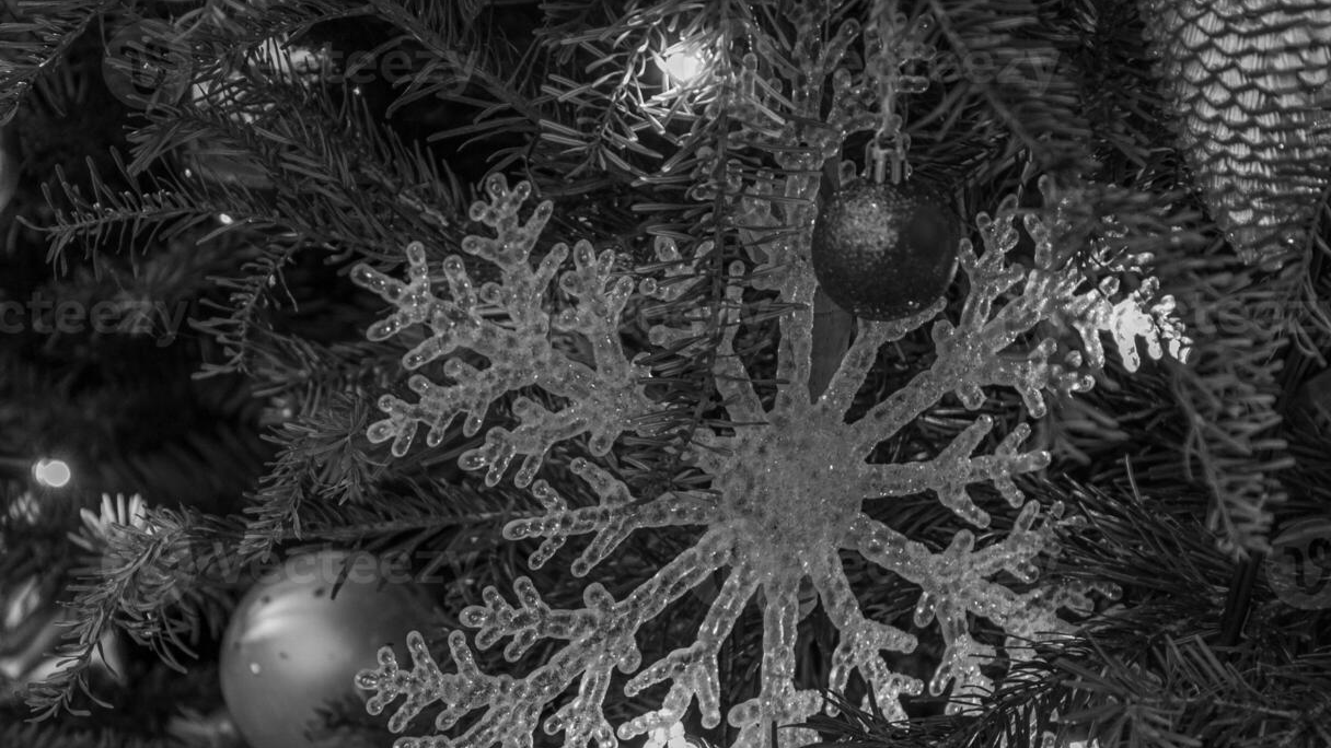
How long does the large snowflake ornament at <736, 503> measure from end to end in cm? Leave out the unit.
26.1
Before the grasp: does the large snowflake ornament at <736, 503> fit within a 10 centimeters grip aperture? Write 1 for yes and 0 for no.
0
Depth to the large snowflake ornament at <736, 503>, please. (Unit: cm) Leave out the unit.
64.1
I'd like the distance from the camera to the textured pine cone at <1259, 31>. (Unit: cm) Leave out the unit.
53.1
